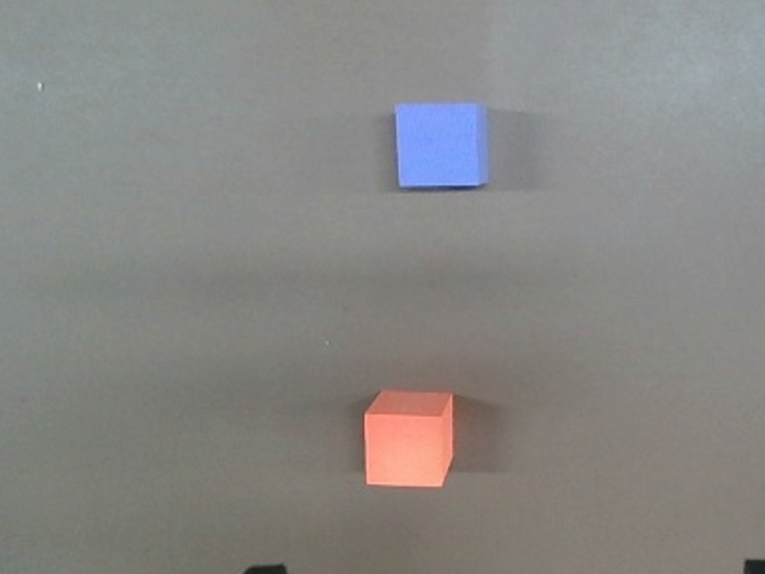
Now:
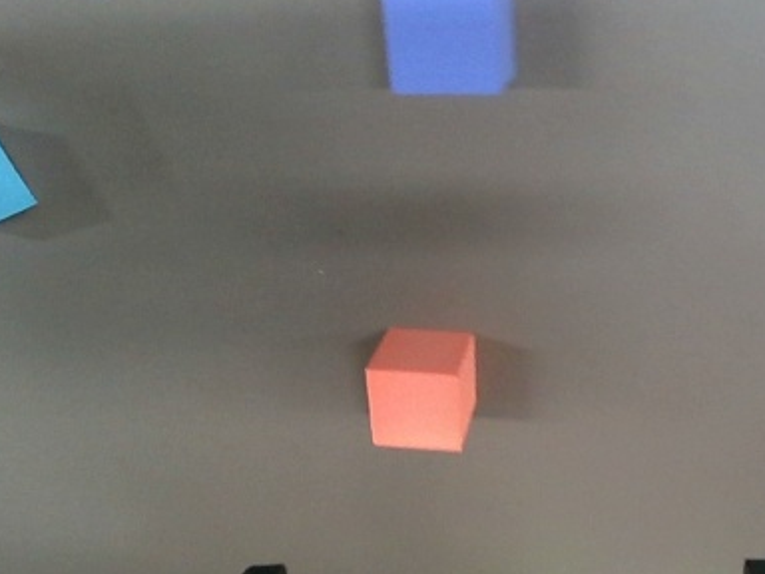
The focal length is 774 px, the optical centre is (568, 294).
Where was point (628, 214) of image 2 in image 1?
[578, 287]
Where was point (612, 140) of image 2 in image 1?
[564, 228]
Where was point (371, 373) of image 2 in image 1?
[368, 417]
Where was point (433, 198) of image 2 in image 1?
[424, 277]
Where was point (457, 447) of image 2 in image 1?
[439, 485]
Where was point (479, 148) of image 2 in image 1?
[461, 236]
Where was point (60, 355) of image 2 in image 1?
[89, 426]
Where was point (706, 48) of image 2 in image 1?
[632, 159]
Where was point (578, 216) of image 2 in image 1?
[539, 289]
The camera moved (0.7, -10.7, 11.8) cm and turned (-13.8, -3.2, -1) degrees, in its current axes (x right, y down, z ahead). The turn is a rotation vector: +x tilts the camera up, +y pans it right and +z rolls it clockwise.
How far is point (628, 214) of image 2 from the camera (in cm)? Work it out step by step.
Match in image 1: (578, 287)
Lens distortion: small
Corrected for the turn = (578, 287) rotated by (13.8, 3.2, 1) degrees = (624, 97)
Shift in y = 97 - 214 = -117 px
Pixels from centre = 97 - 294 = -197 px
Depth = (focal length * move down - pixels from centre * move ahead) / shift = (774 * (-10.7) - (-197) * 11.8) / (-117) = (-8281.8 - (-2324.6)) / (-117) = -5957.2 / (-117) = 50.9 cm
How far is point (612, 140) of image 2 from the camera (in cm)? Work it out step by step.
Match in image 1: (564, 228)
Lens distortion: small
Corrected for the turn = (564, 228) rotated by (13.8, 3.2, 1) degrees = (611, 32)
Shift in y = 32 - 140 = -108 px
Pixels from centre = 32 - 294 = -262 px
Depth = (focal length * move down - pixels from centre * move ahead) / shift = (774 * (-10.7) - (-262) * 11.8) / (-108) = (-8281.8 - (-3091.6)) / (-108) = -5190.2 / (-108) = 48.1 cm
